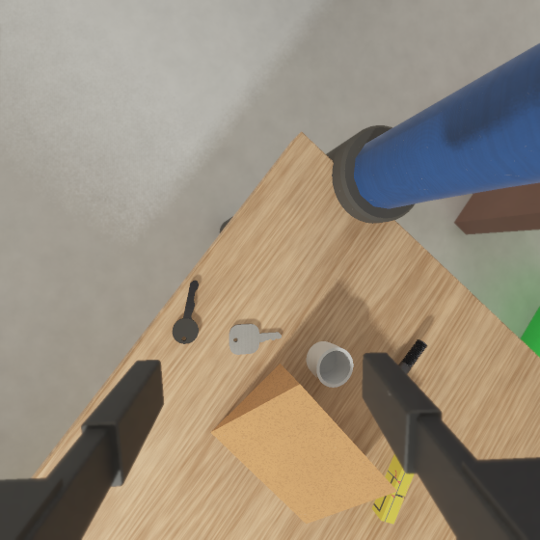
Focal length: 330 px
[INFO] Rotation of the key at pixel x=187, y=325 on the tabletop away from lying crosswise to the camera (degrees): 69
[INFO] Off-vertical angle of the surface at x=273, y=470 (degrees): 59
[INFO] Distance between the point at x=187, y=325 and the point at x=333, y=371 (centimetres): 15
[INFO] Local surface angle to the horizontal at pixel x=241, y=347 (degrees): 0
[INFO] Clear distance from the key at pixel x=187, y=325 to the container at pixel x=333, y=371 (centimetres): 11
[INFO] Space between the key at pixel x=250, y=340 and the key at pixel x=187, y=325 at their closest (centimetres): 3
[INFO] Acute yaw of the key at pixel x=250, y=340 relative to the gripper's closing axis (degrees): 1
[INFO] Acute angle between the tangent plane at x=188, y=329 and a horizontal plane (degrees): 0
